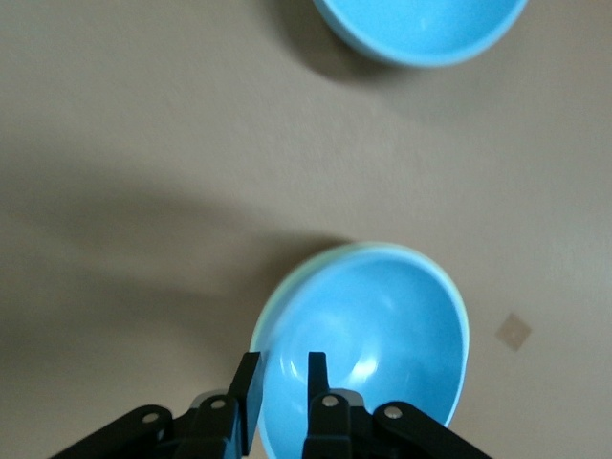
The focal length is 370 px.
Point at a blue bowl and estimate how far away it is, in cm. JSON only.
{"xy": [404, 32], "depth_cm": 22.3}
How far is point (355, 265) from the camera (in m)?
0.215
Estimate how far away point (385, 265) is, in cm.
21.9
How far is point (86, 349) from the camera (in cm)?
23.4
